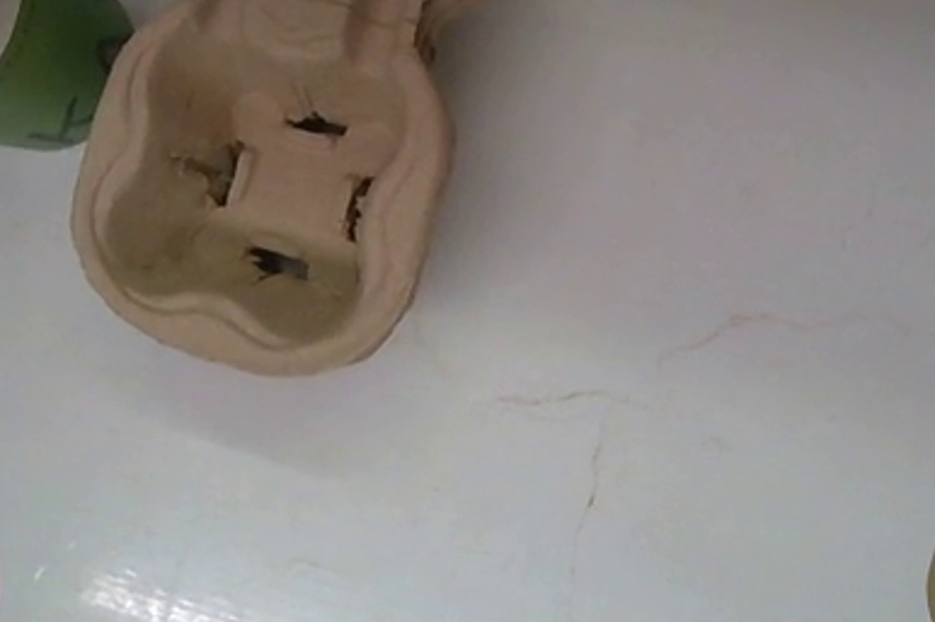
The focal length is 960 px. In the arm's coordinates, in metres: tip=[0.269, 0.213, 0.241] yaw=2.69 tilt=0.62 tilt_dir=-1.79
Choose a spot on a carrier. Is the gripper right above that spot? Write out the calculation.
Carrier: at (313, 18)
Where the gripper would land: (567, 406)
Error right in the picture ≈ -0.069 m
Error up in the picture ≈ 0.113 m
Picture right, in the arm's axes = (cos(yaw), sin(yaw)) = (cos(2.69), sin(2.69)) = (-0.900, 0.436)
Picture up, in the arm's axes = (-sin(yaw), cos(yaw)) = (-0.436, -0.900)
Move = error right × picture right + error up × picture up = -0.069 × (-0.900, 0.436) + 0.113 × (-0.436, -0.900) = (0.013, -0.132) m
Goal = tip + move = (0.269, 0.213) + (0.013, -0.132) = (0.282, 0.081) m
Distance to move = √(0.013² + (-0.132)²) = 0.133 m
Lined up (within 0.02 m)? 0.133 ≥ 0.02, so no
